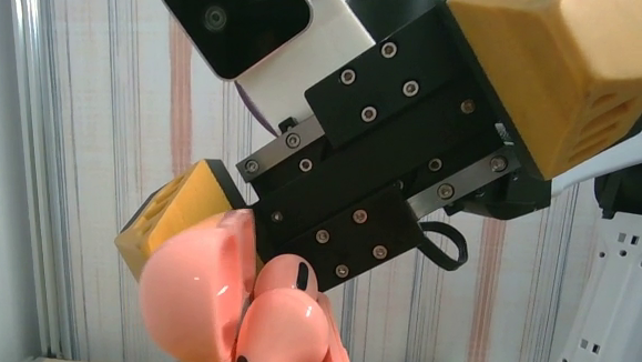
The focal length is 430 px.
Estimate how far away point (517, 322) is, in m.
0.729
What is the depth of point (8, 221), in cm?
77.8
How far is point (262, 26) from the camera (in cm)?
15.1
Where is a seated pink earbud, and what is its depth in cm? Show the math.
Position in the image: (283, 335)
Endpoints: (238, 338), (327, 338)
Size in the image = 327 - 238 = 89 px
Real size: about 1.4 cm
Distance = focal length * real size / size in the image = 430 * 1.4 / 89 = 6.8 cm
